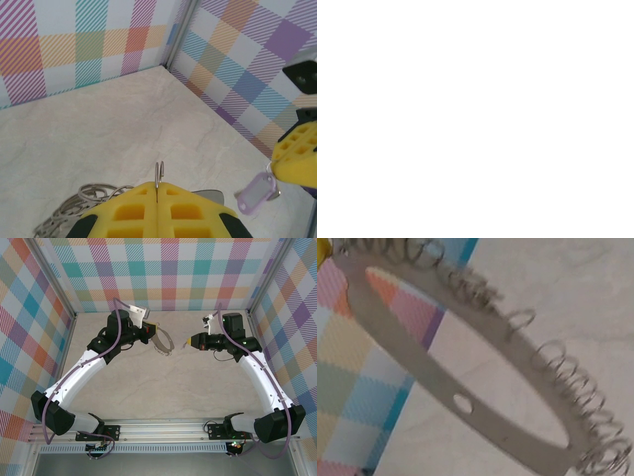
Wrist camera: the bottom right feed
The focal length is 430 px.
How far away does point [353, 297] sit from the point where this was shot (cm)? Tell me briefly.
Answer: I'd say 17.9 cm.
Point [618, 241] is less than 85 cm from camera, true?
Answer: Yes.
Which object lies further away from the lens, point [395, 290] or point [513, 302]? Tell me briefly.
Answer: My answer is point [395, 290].
